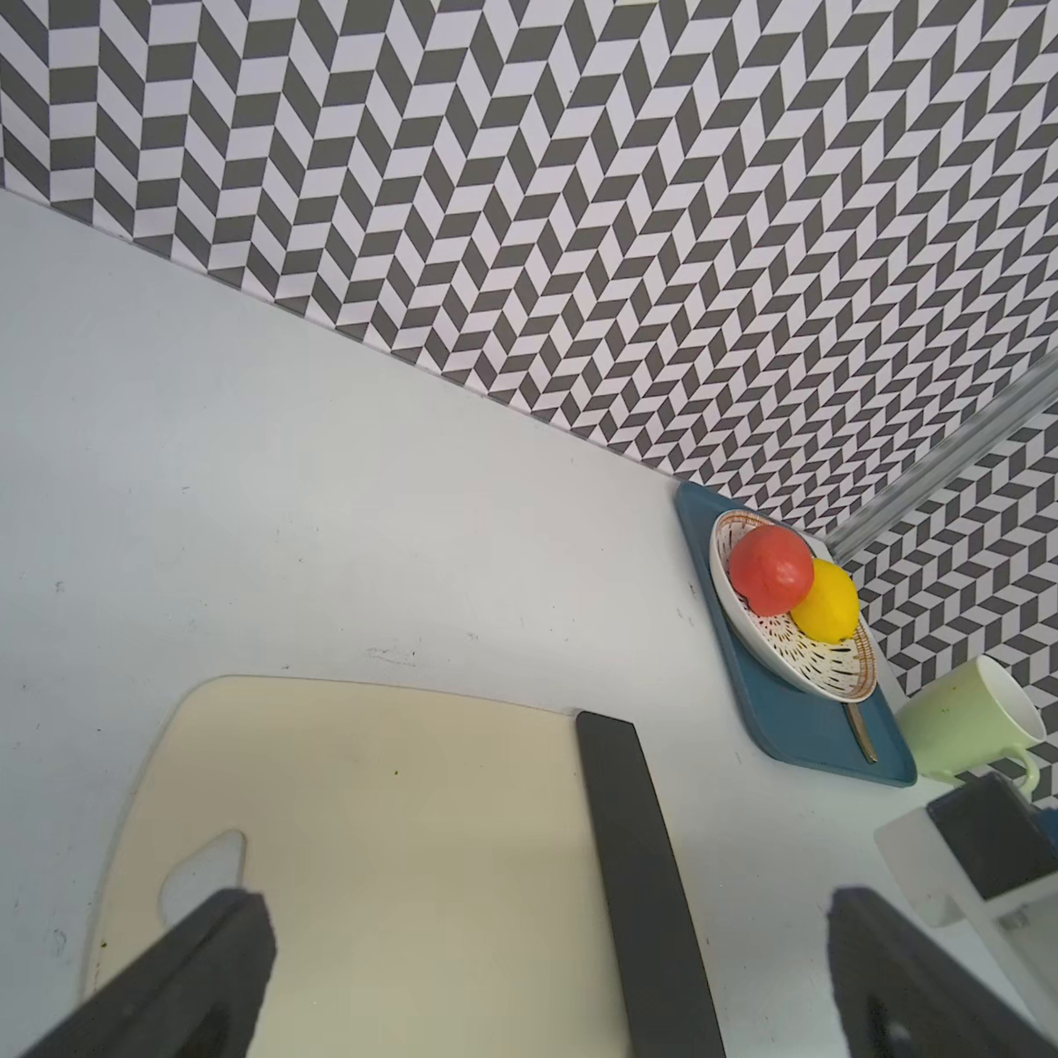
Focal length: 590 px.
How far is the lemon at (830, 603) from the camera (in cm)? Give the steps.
True size ≈ 6.7 cm
Opposite edges: (814, 639), (845, 573)
Apparent size = √((845 - 814)² + (639 - 573)²) = 73 px
Depth = focal length · true size / apparent size = 590 · 6.7 / 73 = 54.2 cm
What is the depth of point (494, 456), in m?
0.549
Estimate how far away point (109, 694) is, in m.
0.264
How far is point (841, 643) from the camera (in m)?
0.584
